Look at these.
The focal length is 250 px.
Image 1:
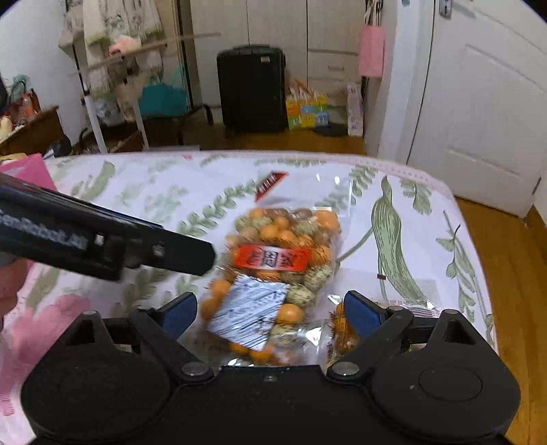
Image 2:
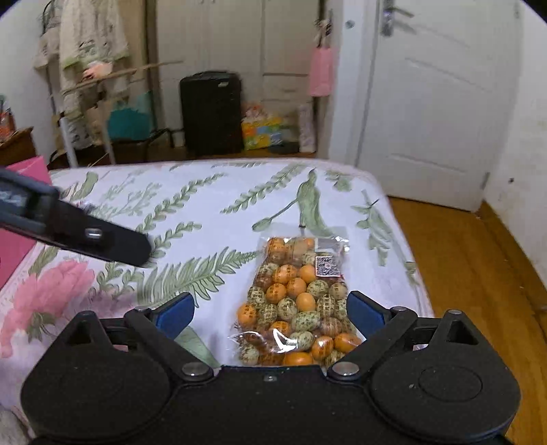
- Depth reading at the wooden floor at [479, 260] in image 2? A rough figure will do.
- 91 cm
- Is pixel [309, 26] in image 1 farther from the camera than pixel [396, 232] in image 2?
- yes
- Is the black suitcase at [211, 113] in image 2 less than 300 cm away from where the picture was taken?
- yes
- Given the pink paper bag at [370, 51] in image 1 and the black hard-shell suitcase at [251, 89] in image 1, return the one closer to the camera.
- the pink paper bag
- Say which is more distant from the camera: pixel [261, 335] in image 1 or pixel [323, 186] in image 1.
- pixel [323, 186] in image 1
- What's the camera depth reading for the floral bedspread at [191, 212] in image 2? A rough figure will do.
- 32 cm
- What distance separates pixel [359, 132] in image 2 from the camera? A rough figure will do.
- 106 cm
